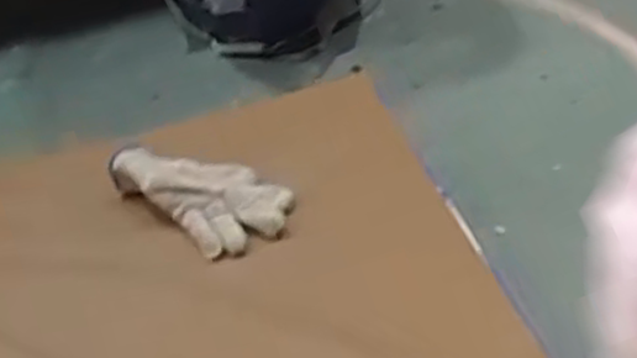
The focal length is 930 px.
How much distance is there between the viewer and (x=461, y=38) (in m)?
1.39

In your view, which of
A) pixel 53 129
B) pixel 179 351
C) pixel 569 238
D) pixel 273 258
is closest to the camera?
pixel 179 351

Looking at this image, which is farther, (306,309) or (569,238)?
(569,238)

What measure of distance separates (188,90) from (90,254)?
0.51 metres

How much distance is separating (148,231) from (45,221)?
0.11 m

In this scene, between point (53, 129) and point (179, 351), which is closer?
point (179, 351)

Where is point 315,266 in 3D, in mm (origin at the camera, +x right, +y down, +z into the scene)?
(-4, 88, 943)

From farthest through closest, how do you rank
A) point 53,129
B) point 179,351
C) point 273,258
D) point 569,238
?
point 53,129
point 569,238
point 273,258
point 179,351

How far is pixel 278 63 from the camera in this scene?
1389 mm

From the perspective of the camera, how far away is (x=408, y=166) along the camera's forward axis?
3.393 feet

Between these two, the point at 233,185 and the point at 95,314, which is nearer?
the point at 95,314

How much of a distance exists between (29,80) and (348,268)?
2.198 ft

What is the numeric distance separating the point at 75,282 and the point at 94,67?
22.27 inches

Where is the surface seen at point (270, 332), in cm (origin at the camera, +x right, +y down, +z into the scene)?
(-4.6, 14.7, 89.0)

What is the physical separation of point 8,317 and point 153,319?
0.470 feet

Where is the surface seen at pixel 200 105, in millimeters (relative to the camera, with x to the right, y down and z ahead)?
(-177, -110, 1390)

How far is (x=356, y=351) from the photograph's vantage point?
34.77 inches

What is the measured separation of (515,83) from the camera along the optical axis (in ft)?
4.35

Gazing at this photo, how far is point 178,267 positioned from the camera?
0.92m

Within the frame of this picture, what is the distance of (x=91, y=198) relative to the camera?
38.15 inches

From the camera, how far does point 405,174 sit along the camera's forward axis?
3.363 ft

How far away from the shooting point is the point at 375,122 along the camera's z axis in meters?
1.07

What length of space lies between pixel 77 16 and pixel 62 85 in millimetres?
174
